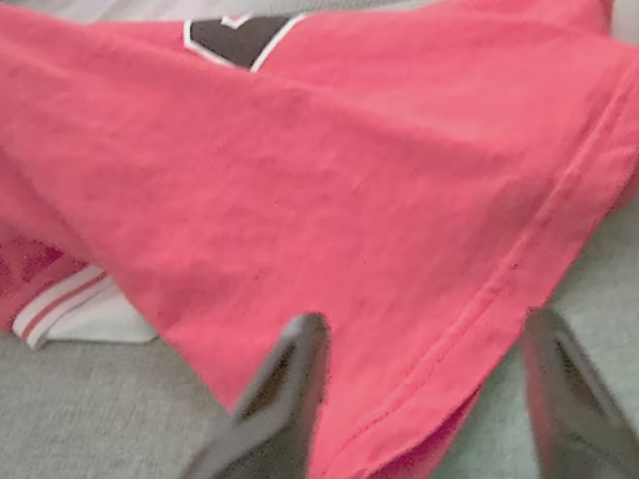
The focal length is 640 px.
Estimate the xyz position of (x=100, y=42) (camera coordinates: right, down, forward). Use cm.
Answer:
(-7.1, -6.5, 22.8)

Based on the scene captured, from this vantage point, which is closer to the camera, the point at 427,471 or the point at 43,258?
the point at 427,471

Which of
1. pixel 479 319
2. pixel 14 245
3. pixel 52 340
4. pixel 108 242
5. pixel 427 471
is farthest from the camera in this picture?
pixel 14 245

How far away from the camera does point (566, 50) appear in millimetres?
206

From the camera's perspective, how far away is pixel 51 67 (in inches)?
8.91

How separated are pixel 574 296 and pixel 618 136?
1.92 inches

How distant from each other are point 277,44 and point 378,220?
93 millimetres

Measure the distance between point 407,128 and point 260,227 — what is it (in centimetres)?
5.4

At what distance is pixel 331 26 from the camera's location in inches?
9.71

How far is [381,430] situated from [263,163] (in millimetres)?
96

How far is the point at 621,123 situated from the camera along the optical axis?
181mm

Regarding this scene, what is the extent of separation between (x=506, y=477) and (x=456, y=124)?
107mm

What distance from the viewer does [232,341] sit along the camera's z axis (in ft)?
0.62

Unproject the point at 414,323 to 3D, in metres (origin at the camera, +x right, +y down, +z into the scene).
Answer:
(0.027, 0.024, 0.178)

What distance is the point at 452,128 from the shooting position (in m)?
0.20

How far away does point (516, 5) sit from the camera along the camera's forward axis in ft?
0.78

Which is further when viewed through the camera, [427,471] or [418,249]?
[418,249]

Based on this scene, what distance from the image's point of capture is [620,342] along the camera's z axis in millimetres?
164

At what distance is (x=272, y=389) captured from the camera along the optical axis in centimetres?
9.6

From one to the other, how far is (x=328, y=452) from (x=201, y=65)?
13.6cm

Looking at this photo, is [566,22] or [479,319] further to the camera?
[566,22]

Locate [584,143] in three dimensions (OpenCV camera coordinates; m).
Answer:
(0.078, -0.028, 0.182)

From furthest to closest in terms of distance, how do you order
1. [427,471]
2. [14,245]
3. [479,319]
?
[14,245] → [479,319] → [427,471]
